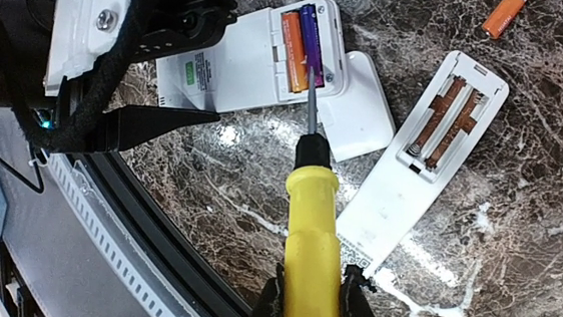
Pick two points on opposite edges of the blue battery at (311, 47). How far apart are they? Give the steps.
Real size ≈ 4.4 cm
Edge pixels: (306, 5), (317, 87)
Apparent size = sqrt((317 - 306)^2 + (87 - 5)^2) = 83 px
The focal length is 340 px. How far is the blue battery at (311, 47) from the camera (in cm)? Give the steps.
Distance from the camera = focal length * real size / apparent size = 340 * 4.4 / 83 = 18.0 cm
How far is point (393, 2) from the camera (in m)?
0.18
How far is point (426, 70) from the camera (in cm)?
17.5
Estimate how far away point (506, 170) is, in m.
0.16
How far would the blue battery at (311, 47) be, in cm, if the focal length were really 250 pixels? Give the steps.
Distance from the camera = focal length * real size / apparent size = 250 * 4.4 / 83 = 13.3 cm
